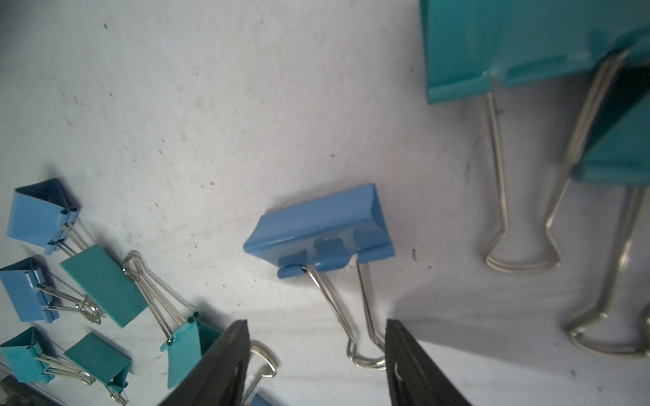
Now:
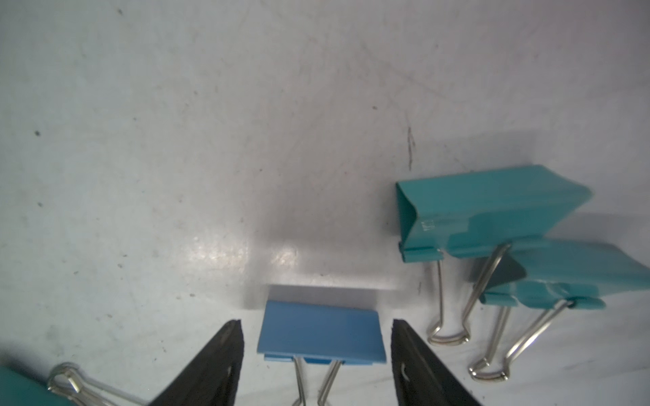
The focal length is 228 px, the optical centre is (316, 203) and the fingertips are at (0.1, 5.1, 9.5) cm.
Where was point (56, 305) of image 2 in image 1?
[125, 193]
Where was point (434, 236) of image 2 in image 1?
[475, 50]
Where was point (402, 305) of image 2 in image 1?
[440, 201]
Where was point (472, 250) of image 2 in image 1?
[552, 71]
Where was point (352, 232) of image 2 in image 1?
[365, 90]
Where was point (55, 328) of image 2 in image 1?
[125, 215]
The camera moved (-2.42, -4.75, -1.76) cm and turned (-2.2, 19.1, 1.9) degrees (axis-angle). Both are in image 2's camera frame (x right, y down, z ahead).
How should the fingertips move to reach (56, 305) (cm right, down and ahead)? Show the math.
Match in image 1: (125, 193)
Lens distortion: small
With the camera's turn undone = (125, 193) rotated by (2.2, -19.1, -1.9) degrees = (-66, 188)
Parallax in x = -66 - 56 = -122 px
Pixels from centre = -66 - 316 = -382 px
Depth = (focal length * move right - pixels from centre * move ahead) / parallax = (228 * (-2.42) - (-382) * (-1.76)) / (-122) = (-551.76 - 672.32) / (-122) = -1224.08 / (-122) = 10.0 cm
Right of the camera: about -11.5 cm
Down from the camera: about 4.2 cm
Offset = (right, down, depth) - fingertips = (-11.5, 4.2, 10.0) - (0.1, 5.1, 9.5) = (-11.6, -0.9, 0.5) cm
Would the fingertips close on that exact spot? no
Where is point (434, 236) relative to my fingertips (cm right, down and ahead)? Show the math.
Match in image 1: (475, 50)
Lens distortion: small
With the camera's turn undone = (475, 50) rotated by (2.2, -19.1, -1.9) degrees = (379, 57)
Parallax in y = 57 - 236 = -179 px
Pixels from centre = 57 - 203 = -146 px
Depth = (focal length * move down - pixels from centre * move ahead) / parallax = (228 * (-4.75) - (-146) * (-1.76)) / (-179) = (-1083 - 256.96) / (-179) = -1339.96 / (-179) = 7.5 cm
Right of the camera = (x - centre x) * depth / focal length = (434 - 316) * 7.5 / 228 = 3.9 cm
Down from the camera = (y - centre y) * depth / focal length = (236 - 203) * 7.5 / 228 = 1.1 cm
Offset = (right, down, depth) - fingertips = (3.9, 1.1, 7.5) - (0.1, 5.1, 9.5) = (3.8, -4.0, -2.0) cm
Would the fingertips close on that exact spot? no
